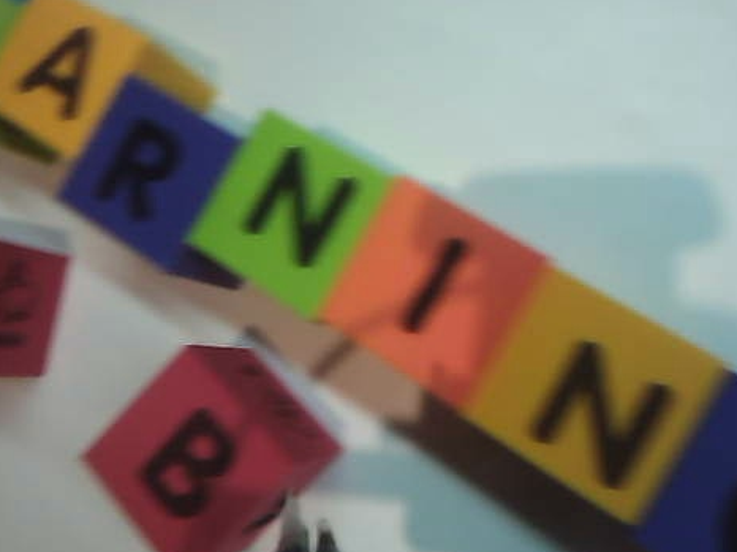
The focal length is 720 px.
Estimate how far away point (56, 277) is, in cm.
29.0
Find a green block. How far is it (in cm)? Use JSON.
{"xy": [285, 217], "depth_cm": 22.1}
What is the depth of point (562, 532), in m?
0.24
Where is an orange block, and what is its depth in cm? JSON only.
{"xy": [429, 294], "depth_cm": 20.7}
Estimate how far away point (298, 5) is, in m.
0.29
